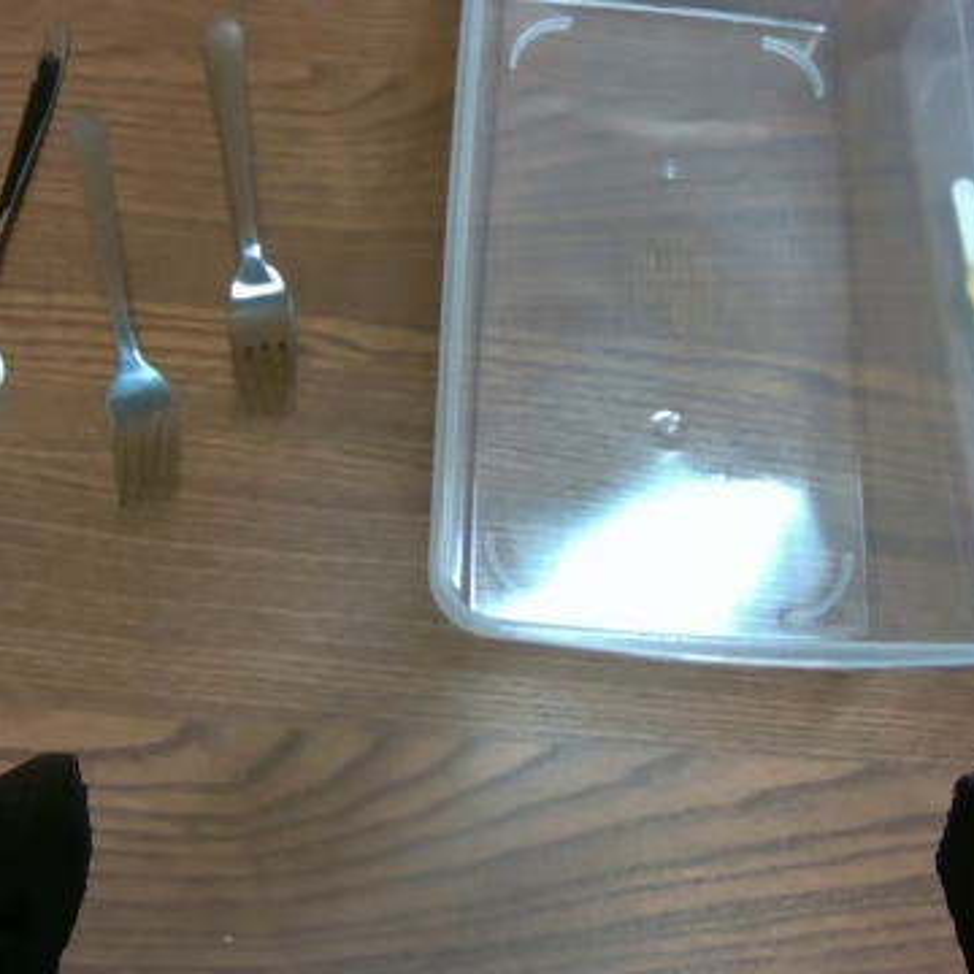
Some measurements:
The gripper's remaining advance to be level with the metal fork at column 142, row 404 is 10 inches.
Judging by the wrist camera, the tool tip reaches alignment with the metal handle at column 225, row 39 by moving up.
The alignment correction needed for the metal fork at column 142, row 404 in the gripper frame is 6 inches left and 2 inches down.
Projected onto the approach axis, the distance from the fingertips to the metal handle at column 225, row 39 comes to 14 inches.
